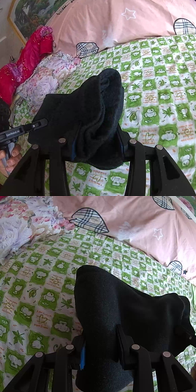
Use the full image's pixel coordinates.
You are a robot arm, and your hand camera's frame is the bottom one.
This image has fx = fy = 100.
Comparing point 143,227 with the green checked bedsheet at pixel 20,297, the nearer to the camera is the green checked bedsheet at pixel 20,297.
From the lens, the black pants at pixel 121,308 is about 0.130 meters away.
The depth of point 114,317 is 0.112 meters.
